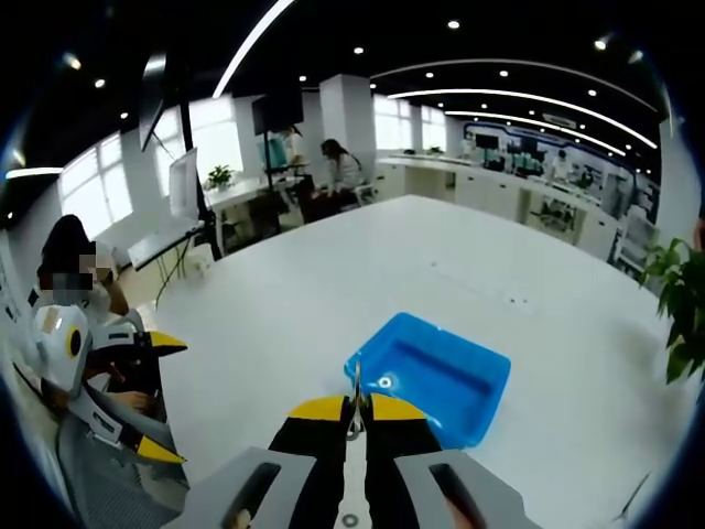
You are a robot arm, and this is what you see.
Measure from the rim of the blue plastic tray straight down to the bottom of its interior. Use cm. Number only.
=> 5
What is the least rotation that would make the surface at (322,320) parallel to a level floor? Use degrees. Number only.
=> 0
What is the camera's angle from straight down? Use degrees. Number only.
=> 61
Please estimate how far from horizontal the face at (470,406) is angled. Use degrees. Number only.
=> 1
